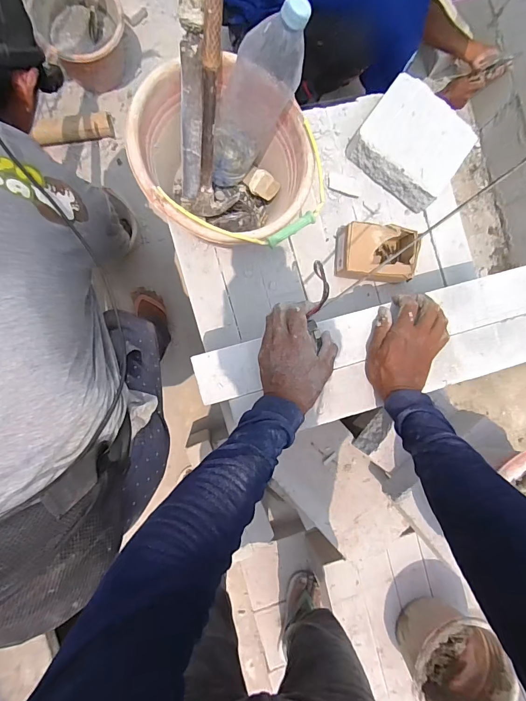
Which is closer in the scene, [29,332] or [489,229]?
[29,332]

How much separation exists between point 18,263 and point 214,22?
1.329 ft

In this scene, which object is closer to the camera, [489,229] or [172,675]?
[172,675]

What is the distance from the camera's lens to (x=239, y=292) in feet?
2.423

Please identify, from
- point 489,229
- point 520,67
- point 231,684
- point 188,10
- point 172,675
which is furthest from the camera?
point 489,229

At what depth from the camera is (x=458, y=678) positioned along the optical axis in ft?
2.821

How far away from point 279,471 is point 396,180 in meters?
0.646

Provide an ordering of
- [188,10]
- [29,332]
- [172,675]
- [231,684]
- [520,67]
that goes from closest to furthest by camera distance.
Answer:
[172,675] < [29,332] < [188,10] < [231,684] < [520,67]

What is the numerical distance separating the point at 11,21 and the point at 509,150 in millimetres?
1464

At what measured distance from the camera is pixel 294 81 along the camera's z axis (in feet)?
1.617

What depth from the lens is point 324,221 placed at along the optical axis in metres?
0.756

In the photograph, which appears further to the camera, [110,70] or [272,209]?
[110,70]

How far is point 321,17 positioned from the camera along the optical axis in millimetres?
927

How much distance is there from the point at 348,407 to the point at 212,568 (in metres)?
0.310

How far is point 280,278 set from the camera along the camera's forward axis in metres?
0.748

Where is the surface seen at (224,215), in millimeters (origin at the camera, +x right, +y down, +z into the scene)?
(-69, -244, 673)

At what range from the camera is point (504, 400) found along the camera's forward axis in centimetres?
138.2

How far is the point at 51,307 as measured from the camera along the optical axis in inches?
17.34

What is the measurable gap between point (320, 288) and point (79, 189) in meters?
0.455

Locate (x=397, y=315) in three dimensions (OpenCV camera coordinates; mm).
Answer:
(195, -51, 540)

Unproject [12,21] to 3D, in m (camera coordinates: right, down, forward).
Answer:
(-0.328, -0.432, 0.490)

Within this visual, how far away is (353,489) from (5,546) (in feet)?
2.151

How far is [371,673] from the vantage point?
3.083 feet
